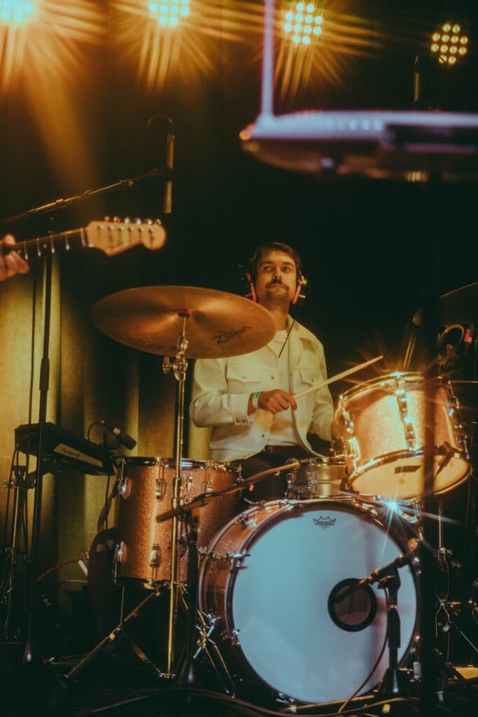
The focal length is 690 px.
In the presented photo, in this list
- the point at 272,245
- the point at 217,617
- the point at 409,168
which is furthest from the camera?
the point at 272,245

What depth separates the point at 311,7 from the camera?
169 inches

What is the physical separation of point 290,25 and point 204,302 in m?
2.35

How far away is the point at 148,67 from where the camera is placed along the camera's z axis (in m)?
4.55

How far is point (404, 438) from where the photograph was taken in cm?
272

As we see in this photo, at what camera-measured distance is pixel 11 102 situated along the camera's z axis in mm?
4328

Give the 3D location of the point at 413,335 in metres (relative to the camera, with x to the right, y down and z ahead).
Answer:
(1.09, -0.14, 4.30)

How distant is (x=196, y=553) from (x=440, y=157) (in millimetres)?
2015

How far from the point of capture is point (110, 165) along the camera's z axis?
4680 millimetres

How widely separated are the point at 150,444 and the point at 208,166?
6.36 feet

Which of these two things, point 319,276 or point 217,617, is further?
point 319,276

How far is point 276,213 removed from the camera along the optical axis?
4746 mm

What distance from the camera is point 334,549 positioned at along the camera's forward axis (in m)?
2.78

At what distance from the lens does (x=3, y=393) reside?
13.8 ft

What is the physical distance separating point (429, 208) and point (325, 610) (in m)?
1.87

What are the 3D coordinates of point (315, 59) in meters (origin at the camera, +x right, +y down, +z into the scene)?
(0.50, -1.94, 4.48)

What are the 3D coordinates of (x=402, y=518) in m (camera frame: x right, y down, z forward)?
(0.69, 0.68, 2.93)

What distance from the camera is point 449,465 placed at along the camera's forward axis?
2.89 m

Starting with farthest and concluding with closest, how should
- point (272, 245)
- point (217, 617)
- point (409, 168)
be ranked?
point (272, 245)
point (217, 617)
point (409, 168)

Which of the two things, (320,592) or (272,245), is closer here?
(320,592)

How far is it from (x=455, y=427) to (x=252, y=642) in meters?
1.18

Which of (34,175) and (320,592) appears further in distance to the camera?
(34,175)

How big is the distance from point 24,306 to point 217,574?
7.71 ft
